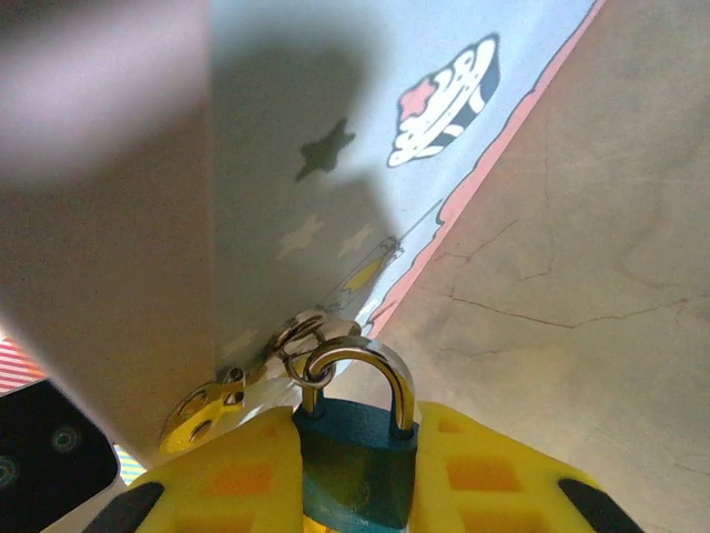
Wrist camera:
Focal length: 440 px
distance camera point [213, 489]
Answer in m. about 0.064 m
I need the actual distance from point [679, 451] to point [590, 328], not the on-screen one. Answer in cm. about 2.7 cm
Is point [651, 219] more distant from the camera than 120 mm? no
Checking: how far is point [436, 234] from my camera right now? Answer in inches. about 3.8 in
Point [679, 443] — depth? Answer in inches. about 3.1 in
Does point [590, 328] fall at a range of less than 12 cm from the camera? yes
